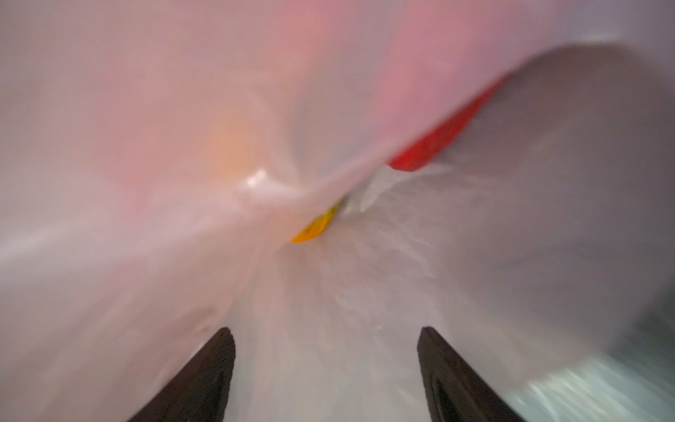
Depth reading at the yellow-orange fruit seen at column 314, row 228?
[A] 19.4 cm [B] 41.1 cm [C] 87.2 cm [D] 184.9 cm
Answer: [A] 19.4 cm
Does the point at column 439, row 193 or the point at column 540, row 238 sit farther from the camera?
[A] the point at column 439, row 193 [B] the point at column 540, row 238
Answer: [A] the point at column 439, row 193
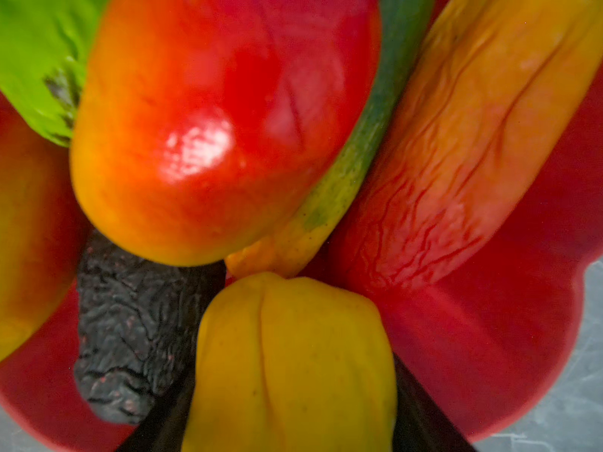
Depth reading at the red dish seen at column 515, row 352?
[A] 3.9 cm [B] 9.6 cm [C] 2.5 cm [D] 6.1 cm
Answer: [B] 9.6 cm
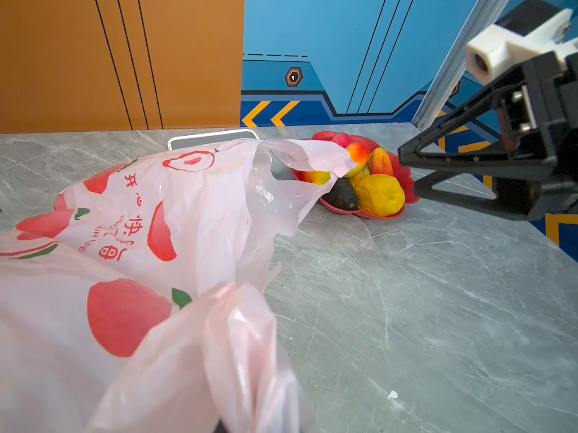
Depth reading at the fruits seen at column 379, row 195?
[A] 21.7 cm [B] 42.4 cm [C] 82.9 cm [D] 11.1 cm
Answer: [B] 42.4 cm
